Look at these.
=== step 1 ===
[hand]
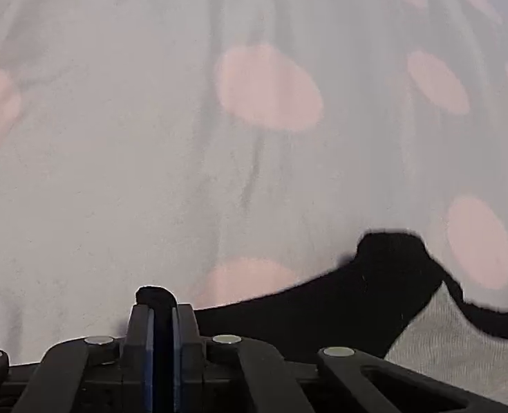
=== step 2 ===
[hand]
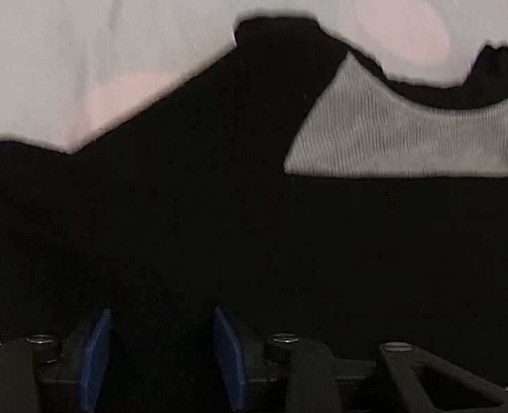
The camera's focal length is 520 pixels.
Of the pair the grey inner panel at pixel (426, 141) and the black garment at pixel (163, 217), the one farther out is the grey inner panel.
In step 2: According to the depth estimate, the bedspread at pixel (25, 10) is 21 cm from the camera.
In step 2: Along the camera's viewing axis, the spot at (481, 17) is 33 cm out.
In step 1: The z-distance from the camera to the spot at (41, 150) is 22 cm.
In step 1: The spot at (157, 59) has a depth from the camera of 28 cm.
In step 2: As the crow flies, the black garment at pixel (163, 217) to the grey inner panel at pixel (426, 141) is 14 cm.
